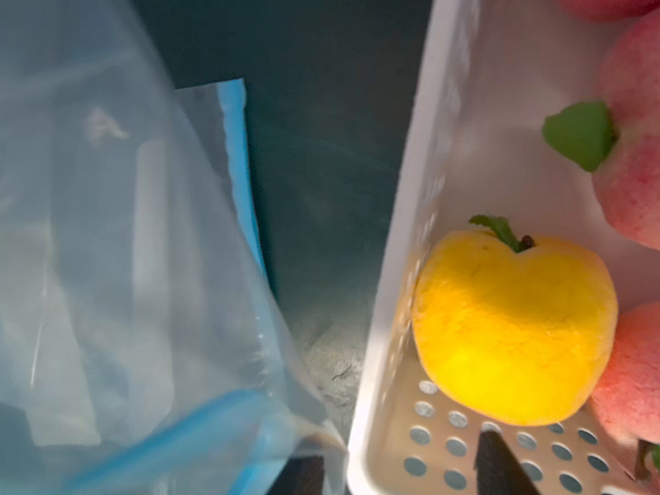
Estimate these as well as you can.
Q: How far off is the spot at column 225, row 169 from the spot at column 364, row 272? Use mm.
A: 87
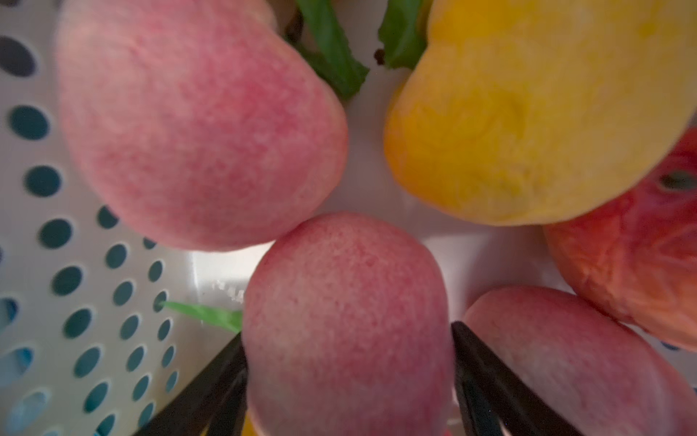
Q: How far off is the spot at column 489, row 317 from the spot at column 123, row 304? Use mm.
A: 147
